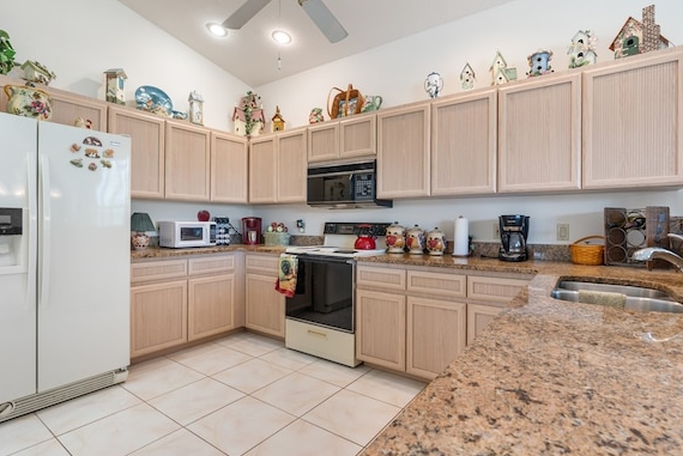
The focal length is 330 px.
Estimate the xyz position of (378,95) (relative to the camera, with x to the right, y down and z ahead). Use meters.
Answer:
(0.36, -1.31, 3.26)

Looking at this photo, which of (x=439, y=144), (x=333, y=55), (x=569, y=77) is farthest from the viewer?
(x=333, y=55)

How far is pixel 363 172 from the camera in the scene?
2.99 metres

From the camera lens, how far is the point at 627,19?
2.16 meters

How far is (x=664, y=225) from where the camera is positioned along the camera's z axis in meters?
1.99

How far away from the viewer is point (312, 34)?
316 cm

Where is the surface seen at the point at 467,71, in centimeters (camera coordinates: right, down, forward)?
(100, -125, 263)

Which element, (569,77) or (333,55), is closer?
(569,77)

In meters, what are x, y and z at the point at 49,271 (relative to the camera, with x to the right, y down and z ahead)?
(-1.78, 0.26, 2.02)

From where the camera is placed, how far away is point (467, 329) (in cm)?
221

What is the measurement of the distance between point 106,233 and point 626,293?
10.0 feet

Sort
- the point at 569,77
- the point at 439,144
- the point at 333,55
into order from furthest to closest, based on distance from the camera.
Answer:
the point at 333,55 → the point at 439,144 → the point at 569,77

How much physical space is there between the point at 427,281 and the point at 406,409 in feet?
6.40

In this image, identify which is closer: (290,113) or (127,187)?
(127,187)

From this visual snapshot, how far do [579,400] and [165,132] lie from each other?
11.4 ft

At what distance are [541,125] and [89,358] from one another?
3.38 meters

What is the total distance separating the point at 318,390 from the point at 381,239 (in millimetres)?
1462

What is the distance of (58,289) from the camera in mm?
2065

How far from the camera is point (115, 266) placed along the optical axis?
2.33 m

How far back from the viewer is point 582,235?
2369mm

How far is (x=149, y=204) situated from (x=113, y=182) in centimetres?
104

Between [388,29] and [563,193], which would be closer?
[563,193]

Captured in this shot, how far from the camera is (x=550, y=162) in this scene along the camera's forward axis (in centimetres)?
219
